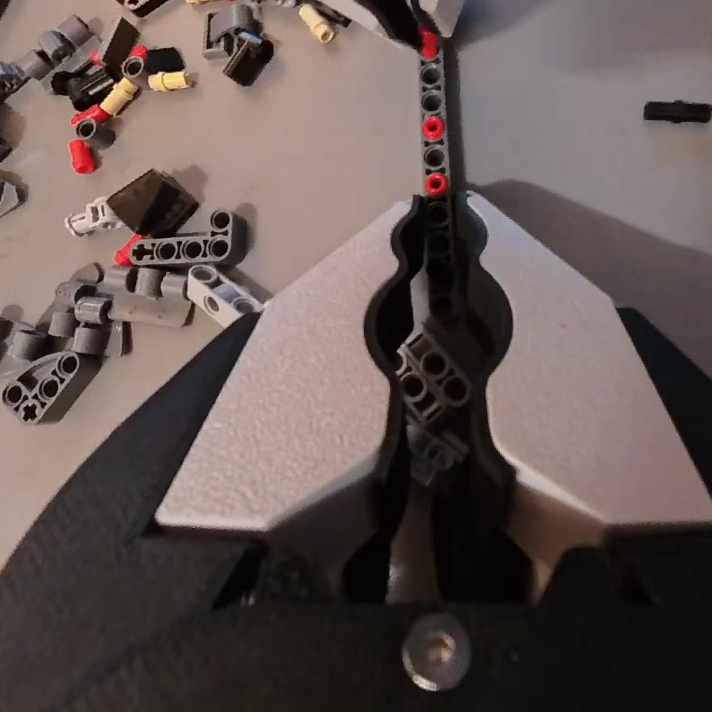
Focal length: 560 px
Query: which is deeper the spot at (x=283, y=383) or the dark beam seen at (x=436, y=159)
Result: The dark beam seen at (x=436, y=159).
Query: When you look at this picture and think about how far things are from the camera, which would you say is nearer, the spot at (x=487, y=533) or the spot at (x=233, y=686)?
Result: The spot at (x=233, y=686).
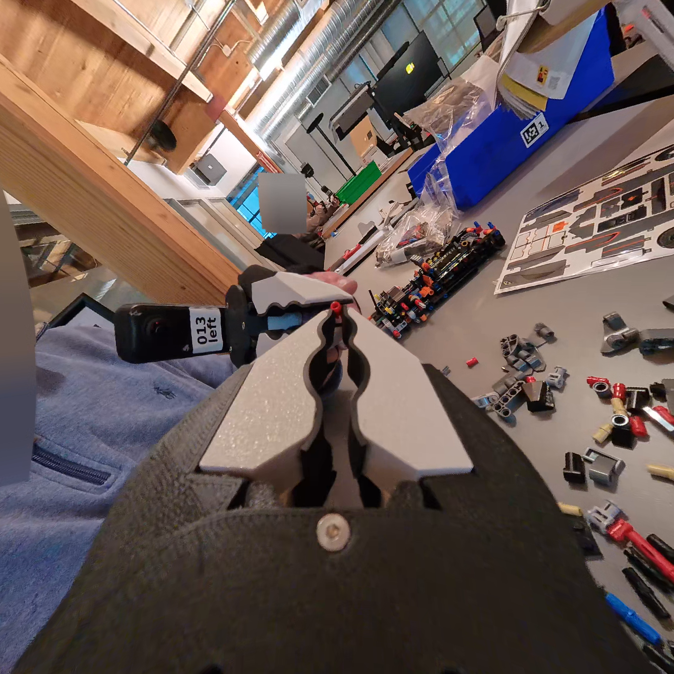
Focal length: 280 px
Query: which is deeper the grey table seen at (x=456, y=328) or the partly built model seen at (x=437, y=277)
Result: The partly built model.
Query: When you look at this picture and think about how far things are from the camera, which would you say is nearer, the sticker sheet seen at (x=590, y=237) or the blue bin seen at (x=510, y=146)?
Result: The sticker sheet.
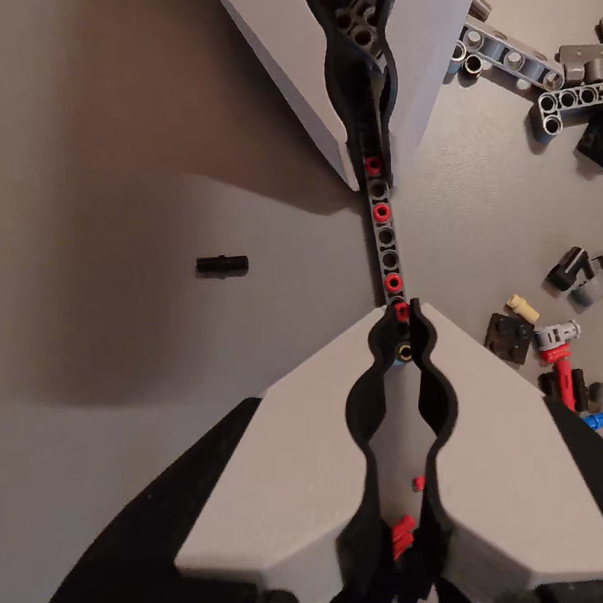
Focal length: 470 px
Query: which is deeper the spot at (x=110, y=242) or the spot at (x=520, y=426)
Result: The spot at (x=110, y=242).
Query: When you look at this picture and think about how far things are from the camera, which would you say is nearer, the spot at (x=448, y=52) or the spot at (x=19, y=513)?
Result: The spot at (x=448, y=52).
